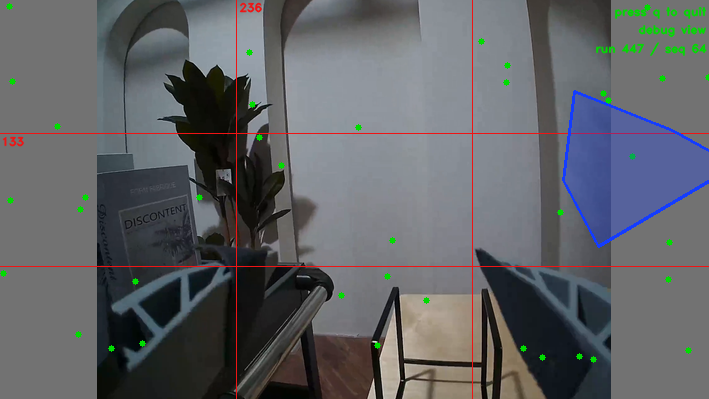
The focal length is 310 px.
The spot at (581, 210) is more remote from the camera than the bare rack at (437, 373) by 3.2 feet.
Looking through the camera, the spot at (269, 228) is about 5.4 feet away.
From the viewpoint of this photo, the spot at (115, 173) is 1.1 feet away.
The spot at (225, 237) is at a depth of 5.1 feet.
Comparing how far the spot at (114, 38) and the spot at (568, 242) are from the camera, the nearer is the spot at (568, 242).
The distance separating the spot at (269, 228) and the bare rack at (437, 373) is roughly 4.4 feet.
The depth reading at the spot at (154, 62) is 6.2 feet.
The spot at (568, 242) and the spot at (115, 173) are 5.8 feet apart.
